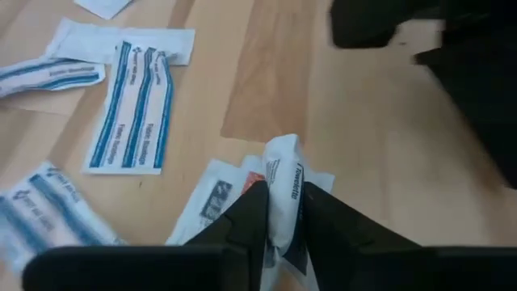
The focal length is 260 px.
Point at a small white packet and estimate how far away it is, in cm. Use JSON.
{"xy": [45, 73], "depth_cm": 15.3}
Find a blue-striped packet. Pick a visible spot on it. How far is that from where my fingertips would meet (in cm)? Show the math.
Where the fingertips would meet: at (285, 190), depth ≈ 10.9 cm
Blue-striped packet: at (126, 152), depth ≈ 13.4 cm
Ahead = object depth - fingertip depth = 13.4 - 10.9 = 2.5 cm
Right of the fingertips ≈ -7.9 cm
Down from the fingertips ≈ -1.5 cm
Straight-line distance = sqrt(ahead^2 + right^2 + down^2) = sqrt(2.5^2 + (-7.9)^2 + (-1.5)^2) = 8.4 cm
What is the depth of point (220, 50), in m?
0.167
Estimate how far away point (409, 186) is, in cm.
12.7
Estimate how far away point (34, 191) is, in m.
0.123
